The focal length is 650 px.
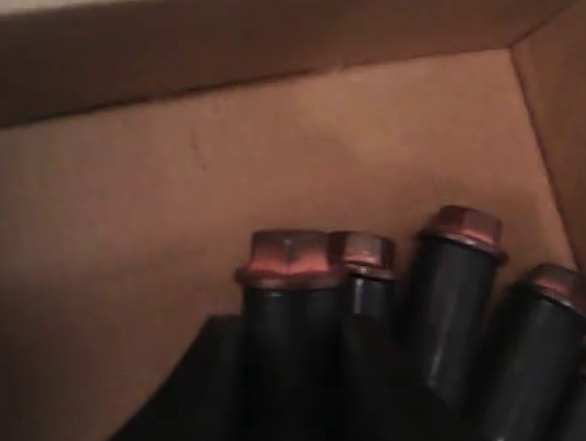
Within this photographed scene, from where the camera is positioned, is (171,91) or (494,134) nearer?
(171,91)

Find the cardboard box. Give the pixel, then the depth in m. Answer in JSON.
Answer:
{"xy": [256, 21], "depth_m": 0.116}

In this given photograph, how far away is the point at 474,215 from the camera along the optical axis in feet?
0.471

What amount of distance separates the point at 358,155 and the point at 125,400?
0.075 metres

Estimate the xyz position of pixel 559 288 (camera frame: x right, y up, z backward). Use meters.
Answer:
(0.059, -0.015, -0.146)

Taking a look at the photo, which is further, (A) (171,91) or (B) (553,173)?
(B) (553,173)

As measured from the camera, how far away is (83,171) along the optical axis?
5.38 inches

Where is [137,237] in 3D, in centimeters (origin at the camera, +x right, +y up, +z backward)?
(-3.3, -0.4, -13.8)

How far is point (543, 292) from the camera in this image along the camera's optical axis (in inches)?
5.73

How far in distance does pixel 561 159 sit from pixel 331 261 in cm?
8.1

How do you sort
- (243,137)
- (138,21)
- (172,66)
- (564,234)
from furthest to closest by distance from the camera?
(564,234), (243,137), (172,66), (138,21)

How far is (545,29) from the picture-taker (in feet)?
0.518

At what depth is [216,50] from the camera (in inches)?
4.91

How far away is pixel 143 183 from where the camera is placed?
14.0cm

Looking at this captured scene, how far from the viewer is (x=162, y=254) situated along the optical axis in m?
0.139

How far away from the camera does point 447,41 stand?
155 millimetres

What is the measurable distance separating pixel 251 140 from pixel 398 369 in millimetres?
70

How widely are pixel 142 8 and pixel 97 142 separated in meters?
0.046
